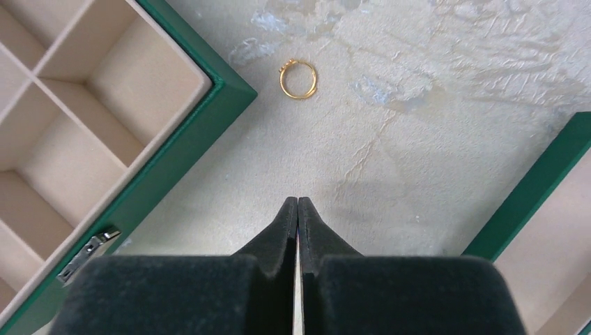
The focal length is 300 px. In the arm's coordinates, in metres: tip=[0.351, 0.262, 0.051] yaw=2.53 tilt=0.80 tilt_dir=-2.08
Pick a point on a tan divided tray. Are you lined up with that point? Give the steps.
Tan divided tray: pixel (544, 230)
Spot straight below the gripper: (305, 190)
Error right in the image ≈ 0.143 m
Error up in the image ≈ -0.022 m
Image right, in the arm's axes = (cos(yaw), sin(yaw)) = (cos(2.53), sin(2.53)) = (-0.819, 0.574)
Image up, in the arm's axes = (-sin(yaw), cos(yaw)) = (-0.574, -0.819)
Move = error right * image right + error up * image up = 0.143 * (-0.819, 0.574) + (-0.022) * (-0.574, -0.819) = (-0.104, 0.100) m
Target = tip + move = (0.351, 0.262) + (-0.104, 0.100) = (0.247, 0.362) m
Distance to move = sqrt((-0.104)^2 + 0.100^2) = 0.144 m
Lined up (within 0.02 m)? 0.144 >= 0.02, so no
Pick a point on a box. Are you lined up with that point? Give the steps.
Box: pixel (105, 105)
Spot straight below the gripper: (305, 190)
Error right in the image ≈ -0.123 m
Error up in the image ≈ 0.054 m
Image right, in the arm's axes = (cos(yaw), sin(yaw)) = (cos(2.53), sin(2.53)) = (-0.819, 0.574)
Image up, in the arm's axes = (-sin(yaw), cos(yaw)) = (-0.574, -0.819)
Move = error right * image right + error up * image up = -0.123 * (-0.819, 0.574) + 0.054 * (-0.574, -0.819) = (0.070, -0.115) m
Target = tip + move = (0.351, 0.262) + (0.070, -0.115) = (0.421, 0.147) m
Distance to move = sqrt(0.070^2 + (-0.115)^2) = 0.135 m
Lined up (within 0.02 m)? 0.135 >= 0.02, so no
